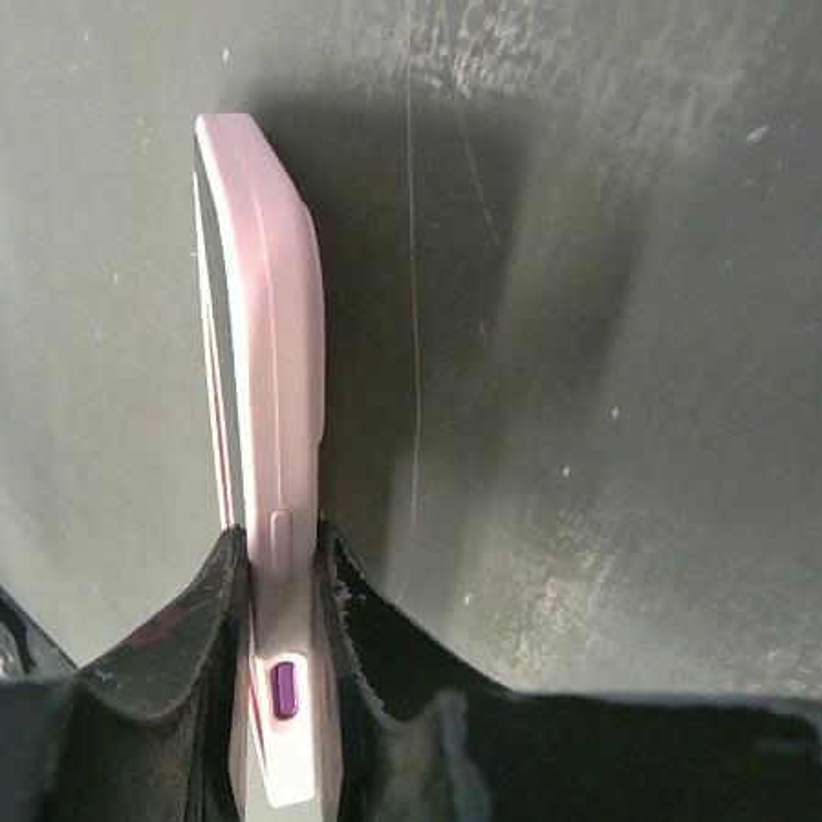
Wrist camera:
What's the camera depth reading for the pink-cased phone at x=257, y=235? -> 10.6 cm.
Tell me the sideways offset of the pink-cased phone relative to the end effector. -> 0.4 cm to the left.
